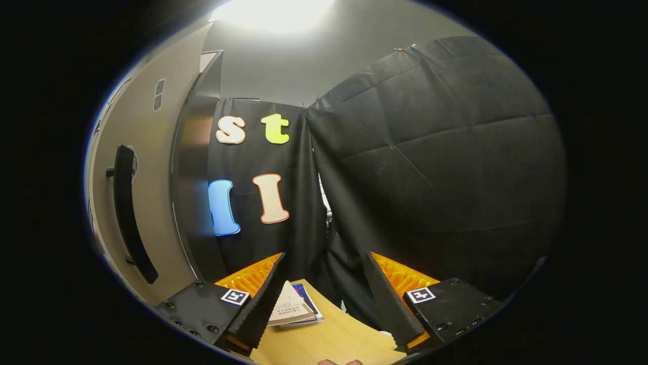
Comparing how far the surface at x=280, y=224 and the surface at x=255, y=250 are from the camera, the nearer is the surface at x=255, y=250.
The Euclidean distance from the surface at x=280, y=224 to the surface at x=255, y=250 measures 22.3 cm.
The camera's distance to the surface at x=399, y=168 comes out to 55.9 cm.
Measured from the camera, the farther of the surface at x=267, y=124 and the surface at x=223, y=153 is the surface at x=267, y=124.
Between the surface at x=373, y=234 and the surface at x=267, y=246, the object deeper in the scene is the surface at x=267, y=246.
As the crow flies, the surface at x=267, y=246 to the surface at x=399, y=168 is 78.4 cm.
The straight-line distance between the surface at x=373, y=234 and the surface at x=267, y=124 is 98.7 cm.
